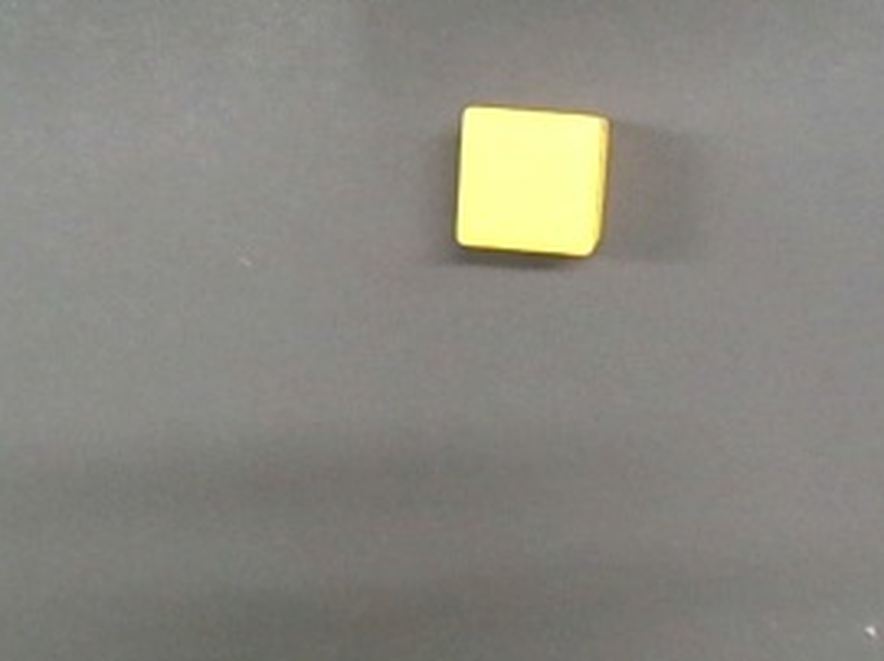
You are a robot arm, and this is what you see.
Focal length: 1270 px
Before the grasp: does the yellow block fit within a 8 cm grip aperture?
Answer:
Yes.
